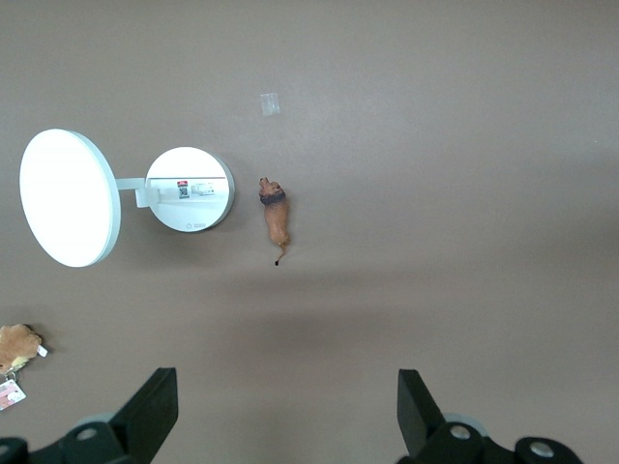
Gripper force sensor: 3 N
What's the z-distance of pixel x=41, y=397 from the camera in mm? Format: JSON
Answer:
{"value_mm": 595}
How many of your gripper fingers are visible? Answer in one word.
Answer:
Two
the depth at the point @ x=278, y=219 in mm? Format: JSON
Answer:
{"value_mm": 506}
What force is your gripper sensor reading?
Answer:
3 N
Determine the distance from pixel x=273, y=171 to the point @ x=278, y=219. Give it in mm. Format: JSON
Answer:
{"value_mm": 84}
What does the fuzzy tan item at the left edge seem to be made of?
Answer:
Soft plush fabric
does pixel x=91, y=32 exceed 200mm in distance from the camera
Format: JSON
Answer:
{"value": true}
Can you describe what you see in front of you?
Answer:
I see a plain greyish-beige surface with a white device made of two round discs joined by a short arm, and a small brown animal figure with a dark band around its neck beside it. At the left edge there is a fuzzy tan item with a tag, partly out of view. My two dark gripper fingers show at the bottom.
